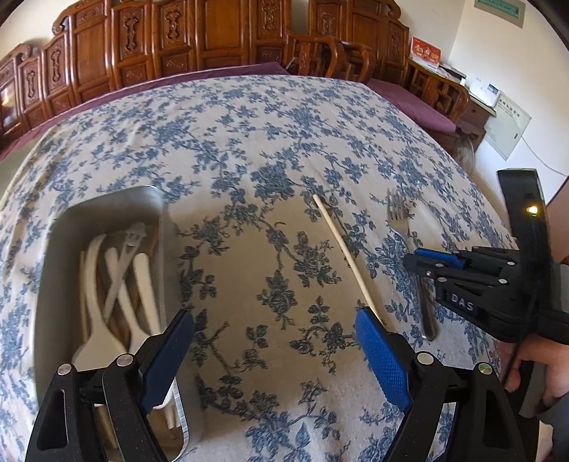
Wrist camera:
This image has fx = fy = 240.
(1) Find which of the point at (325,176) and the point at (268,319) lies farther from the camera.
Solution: point at (325,176)
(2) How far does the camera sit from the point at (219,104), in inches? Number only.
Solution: 15.9
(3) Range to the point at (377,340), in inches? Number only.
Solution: 3.5
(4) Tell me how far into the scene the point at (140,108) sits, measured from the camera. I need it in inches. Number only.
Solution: 15.4
